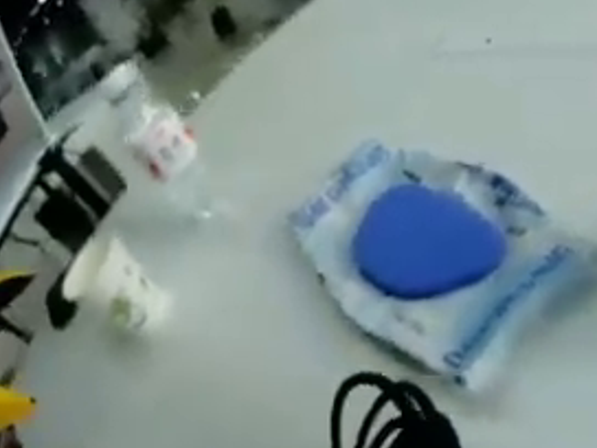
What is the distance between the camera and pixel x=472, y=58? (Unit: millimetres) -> Depth: 427 millimetres.
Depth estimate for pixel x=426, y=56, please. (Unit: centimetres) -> 48 centimetres.
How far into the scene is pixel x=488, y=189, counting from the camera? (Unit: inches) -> Its depth is about 11 inches.
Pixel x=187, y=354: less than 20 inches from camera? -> Yes.
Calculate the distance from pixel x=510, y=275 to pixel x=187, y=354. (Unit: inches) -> Around 10 inches, point to point.
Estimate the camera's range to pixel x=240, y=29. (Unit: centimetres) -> Maybe 449 centimetres.
